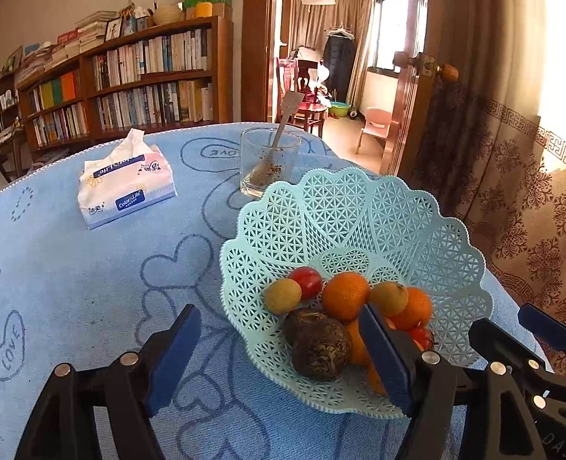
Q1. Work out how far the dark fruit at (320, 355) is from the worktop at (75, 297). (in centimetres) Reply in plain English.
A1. Roughly 22.7 centimetres in a straight line.

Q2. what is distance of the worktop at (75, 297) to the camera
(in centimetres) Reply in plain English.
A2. It's 17.9 centimetres away.

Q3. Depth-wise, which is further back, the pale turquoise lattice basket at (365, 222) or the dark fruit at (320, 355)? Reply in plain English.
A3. I think the pale turquoise lattice basket.

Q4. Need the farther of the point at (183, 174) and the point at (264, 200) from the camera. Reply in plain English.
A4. I'd go with the point at (183, 174).

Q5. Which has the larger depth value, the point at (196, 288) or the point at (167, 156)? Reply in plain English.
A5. The point at (167, 156) is farther.

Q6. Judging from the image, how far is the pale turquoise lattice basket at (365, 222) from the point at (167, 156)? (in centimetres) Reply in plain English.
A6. Best guess: 31.8 centimetres.

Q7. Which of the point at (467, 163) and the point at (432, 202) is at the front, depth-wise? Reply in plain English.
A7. It's the point at (432, 202).

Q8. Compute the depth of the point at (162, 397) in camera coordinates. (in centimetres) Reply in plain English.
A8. Looks like 6.0 centimetres.

